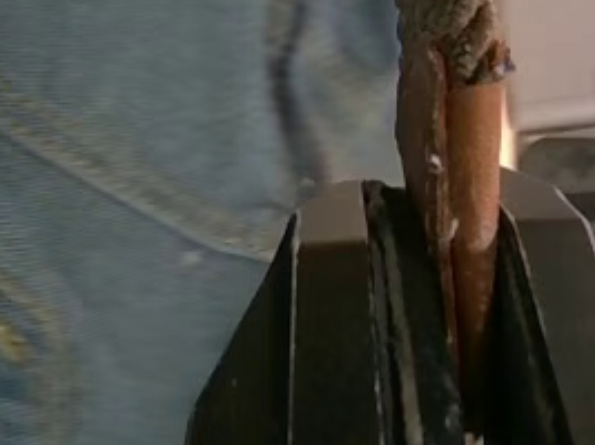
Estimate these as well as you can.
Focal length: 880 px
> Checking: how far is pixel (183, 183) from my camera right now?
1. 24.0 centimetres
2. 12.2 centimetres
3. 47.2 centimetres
1
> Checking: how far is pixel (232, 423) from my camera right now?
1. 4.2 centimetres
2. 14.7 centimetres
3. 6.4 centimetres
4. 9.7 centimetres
3
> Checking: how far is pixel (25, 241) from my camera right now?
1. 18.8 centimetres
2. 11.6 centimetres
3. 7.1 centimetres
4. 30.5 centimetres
1
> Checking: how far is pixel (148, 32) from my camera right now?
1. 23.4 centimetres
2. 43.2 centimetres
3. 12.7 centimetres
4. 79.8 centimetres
1
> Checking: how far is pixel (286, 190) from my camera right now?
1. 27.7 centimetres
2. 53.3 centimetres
1
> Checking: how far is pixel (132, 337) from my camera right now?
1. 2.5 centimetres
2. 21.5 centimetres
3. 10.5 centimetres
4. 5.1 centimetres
2
